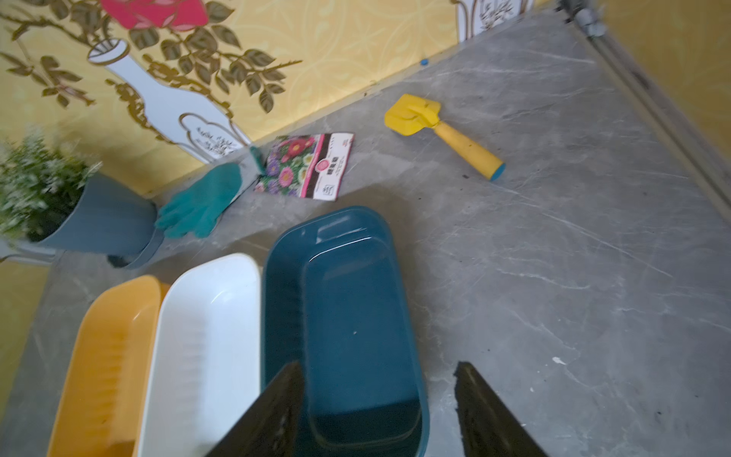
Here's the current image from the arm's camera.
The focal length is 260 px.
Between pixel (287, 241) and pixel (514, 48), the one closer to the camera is pixel (287, 241).
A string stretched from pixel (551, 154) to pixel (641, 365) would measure 9 inches.
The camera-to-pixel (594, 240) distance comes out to 11 inches.
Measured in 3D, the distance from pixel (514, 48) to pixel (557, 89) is 4 inches.
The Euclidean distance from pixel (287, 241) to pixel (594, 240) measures 14 inches.
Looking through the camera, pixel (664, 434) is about 8 inches away.
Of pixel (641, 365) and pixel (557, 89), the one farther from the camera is pixel (557, 89).
